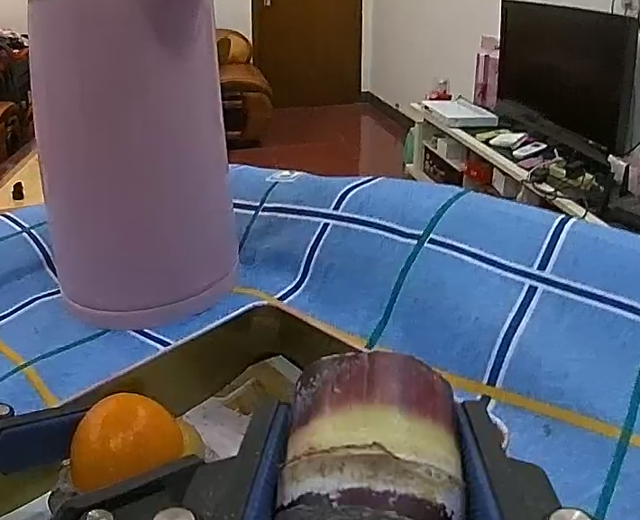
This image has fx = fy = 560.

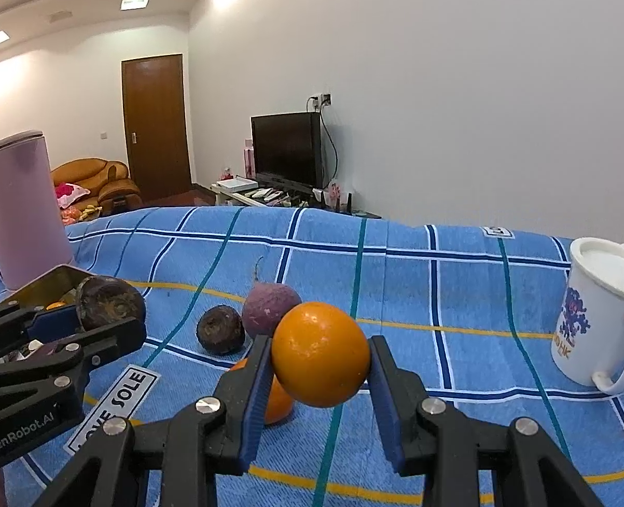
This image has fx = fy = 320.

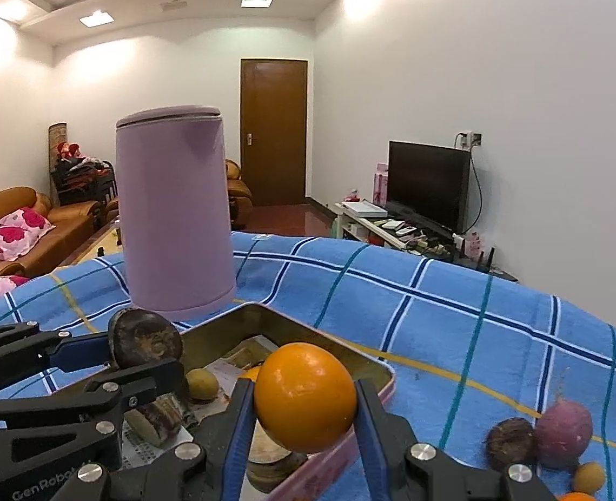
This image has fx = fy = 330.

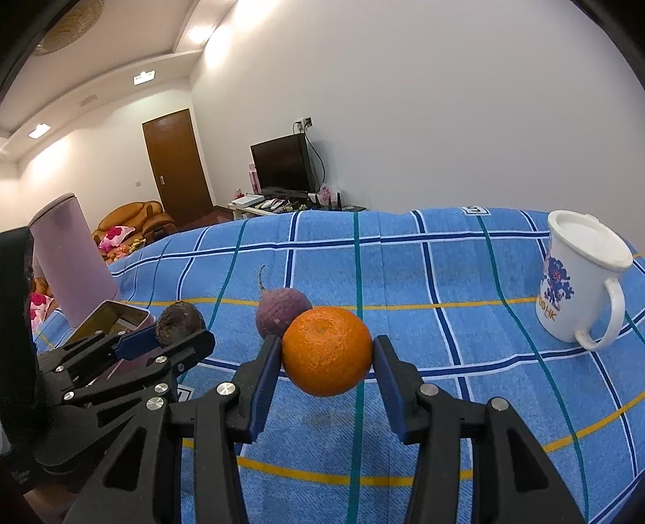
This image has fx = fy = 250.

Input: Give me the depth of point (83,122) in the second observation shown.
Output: 3.11 m
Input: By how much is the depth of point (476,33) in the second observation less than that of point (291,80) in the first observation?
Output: 3.40 m
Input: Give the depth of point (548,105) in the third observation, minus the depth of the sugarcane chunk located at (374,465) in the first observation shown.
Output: 0.99 m
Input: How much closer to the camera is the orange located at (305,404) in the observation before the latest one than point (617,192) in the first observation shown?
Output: 1.30 m
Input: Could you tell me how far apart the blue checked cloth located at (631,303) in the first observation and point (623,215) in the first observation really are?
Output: 1.17 m
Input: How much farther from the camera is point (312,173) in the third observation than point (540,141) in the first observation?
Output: 2.56 m
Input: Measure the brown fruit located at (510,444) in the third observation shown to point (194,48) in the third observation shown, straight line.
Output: 4.71 m
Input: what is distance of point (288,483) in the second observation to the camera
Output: 0.14 m
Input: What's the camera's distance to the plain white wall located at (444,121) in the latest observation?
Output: 0.89 m
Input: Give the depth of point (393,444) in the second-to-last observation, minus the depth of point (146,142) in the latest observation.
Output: -2.75 m
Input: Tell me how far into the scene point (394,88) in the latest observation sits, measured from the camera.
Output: 0.96 m
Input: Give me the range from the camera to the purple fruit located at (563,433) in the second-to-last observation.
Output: 0.15 m
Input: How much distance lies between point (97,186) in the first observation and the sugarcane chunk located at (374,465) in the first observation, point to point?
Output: 0.28 m
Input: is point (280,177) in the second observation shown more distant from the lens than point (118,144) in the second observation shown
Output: no
